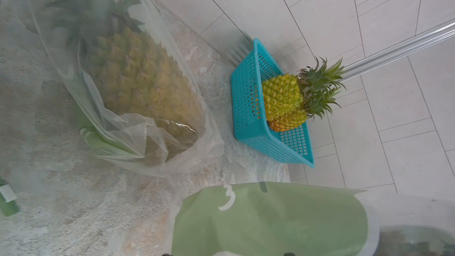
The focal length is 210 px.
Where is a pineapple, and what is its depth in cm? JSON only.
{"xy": [318, 83], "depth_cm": 52.0}
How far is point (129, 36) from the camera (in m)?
0.23
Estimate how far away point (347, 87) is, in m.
0.72
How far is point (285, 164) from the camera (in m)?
0.73
